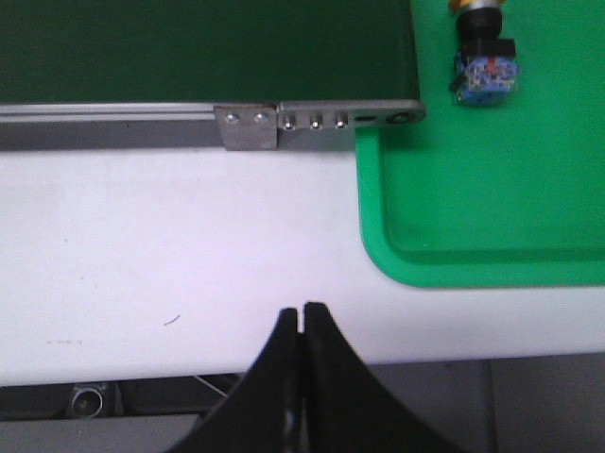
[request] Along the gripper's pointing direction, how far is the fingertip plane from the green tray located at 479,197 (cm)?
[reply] 19.4 centimetres
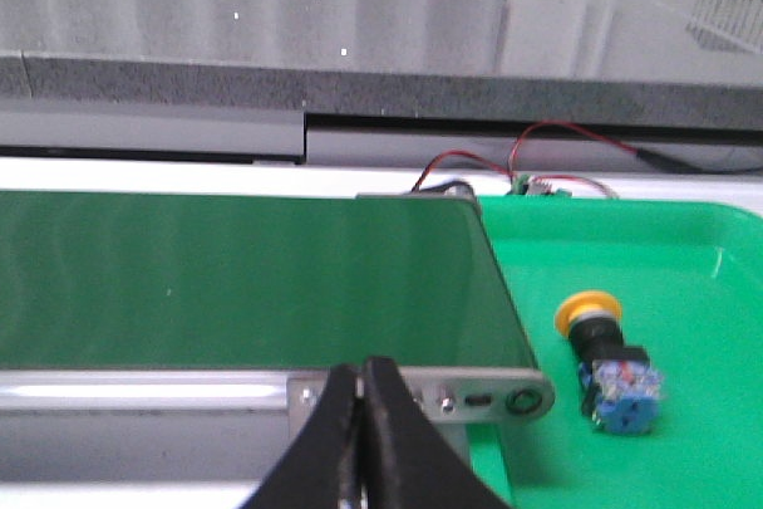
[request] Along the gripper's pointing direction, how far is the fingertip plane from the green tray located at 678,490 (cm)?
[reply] 12.6 centimetres
